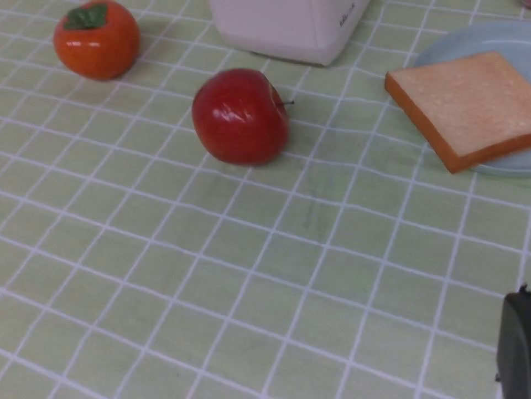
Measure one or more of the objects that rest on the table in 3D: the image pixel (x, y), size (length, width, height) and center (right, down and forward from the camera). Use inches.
- red apple: [239, 117], [2.9, 2.3, 3.0], [-0.6, -2.3, 17.3] in

